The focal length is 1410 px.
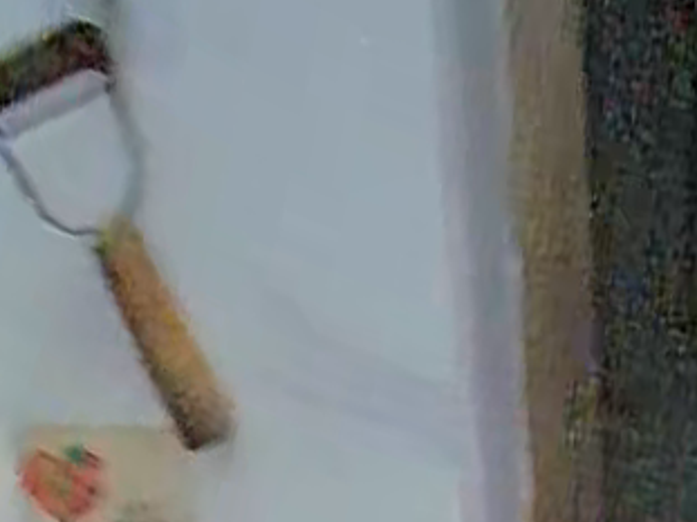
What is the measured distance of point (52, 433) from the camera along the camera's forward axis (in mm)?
562

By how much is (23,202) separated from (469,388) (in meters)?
0.18

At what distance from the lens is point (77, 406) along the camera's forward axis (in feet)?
1.82

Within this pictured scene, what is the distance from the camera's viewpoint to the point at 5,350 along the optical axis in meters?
0.56

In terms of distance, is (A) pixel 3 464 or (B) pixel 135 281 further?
(A) pixel 3 464

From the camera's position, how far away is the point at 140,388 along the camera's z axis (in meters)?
0.54

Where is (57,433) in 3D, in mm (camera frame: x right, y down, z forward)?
(-113, 67, 561)

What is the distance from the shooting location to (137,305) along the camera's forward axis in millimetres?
527

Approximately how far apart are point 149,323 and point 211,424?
0.145ft

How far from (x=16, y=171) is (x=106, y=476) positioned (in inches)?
4.84

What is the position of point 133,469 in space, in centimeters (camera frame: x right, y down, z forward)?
(-8.2, 8.0, 55.1)

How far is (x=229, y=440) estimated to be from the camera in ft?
1.74

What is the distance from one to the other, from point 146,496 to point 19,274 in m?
0.10

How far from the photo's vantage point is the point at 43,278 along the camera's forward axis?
0.54 m

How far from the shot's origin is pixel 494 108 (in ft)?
1.77

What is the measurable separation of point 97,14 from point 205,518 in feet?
0.63

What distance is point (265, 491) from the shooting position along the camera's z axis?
533mm

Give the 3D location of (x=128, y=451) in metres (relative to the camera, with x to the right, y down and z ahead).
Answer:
(-0.084, 0.073, 0.548)

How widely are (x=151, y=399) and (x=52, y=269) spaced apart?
6.1 cm
